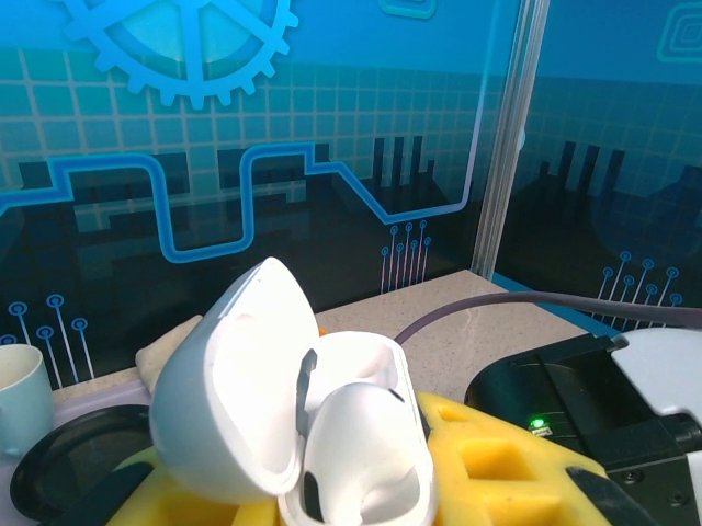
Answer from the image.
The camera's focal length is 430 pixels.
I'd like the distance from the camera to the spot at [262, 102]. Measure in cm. About 57.6 cm
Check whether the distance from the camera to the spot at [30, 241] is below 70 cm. Yes
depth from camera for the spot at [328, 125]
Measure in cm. About 64.5 cm
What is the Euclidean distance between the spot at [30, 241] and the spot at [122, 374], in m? About 0.211 m
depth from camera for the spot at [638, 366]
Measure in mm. About 158 mm
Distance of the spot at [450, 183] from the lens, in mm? About 843 mm
